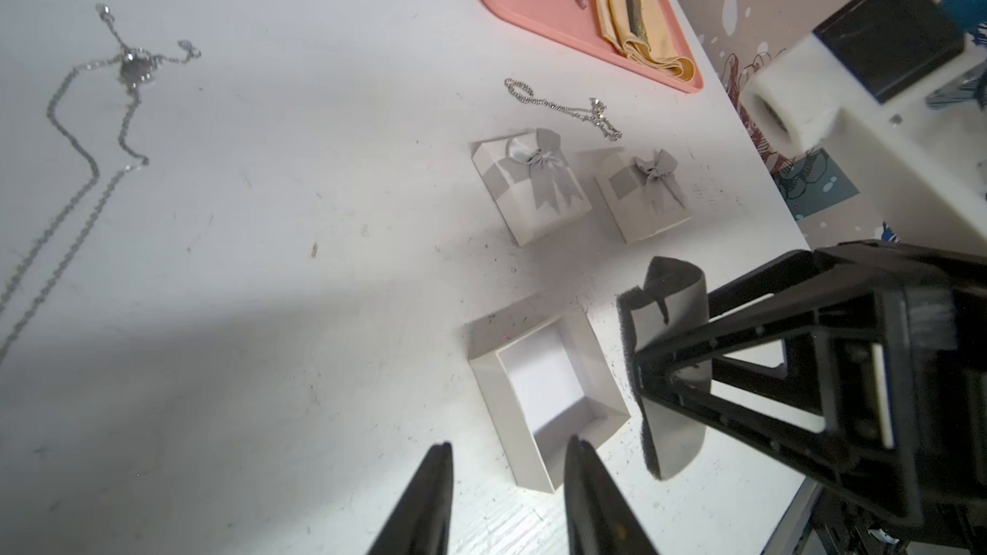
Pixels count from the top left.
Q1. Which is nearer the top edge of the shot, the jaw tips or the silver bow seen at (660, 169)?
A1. The silver bow seen at (660, 169)

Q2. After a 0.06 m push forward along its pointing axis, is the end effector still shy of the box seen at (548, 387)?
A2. Yep

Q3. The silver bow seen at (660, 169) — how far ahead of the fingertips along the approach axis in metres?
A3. About 0.269 m

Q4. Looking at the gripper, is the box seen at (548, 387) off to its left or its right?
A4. Right

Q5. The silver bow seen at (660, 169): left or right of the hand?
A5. Right

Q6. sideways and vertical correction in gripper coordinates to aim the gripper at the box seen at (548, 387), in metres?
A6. 0.026 m to the right, then 0.095 m down

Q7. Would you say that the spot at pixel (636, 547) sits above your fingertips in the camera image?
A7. Nope

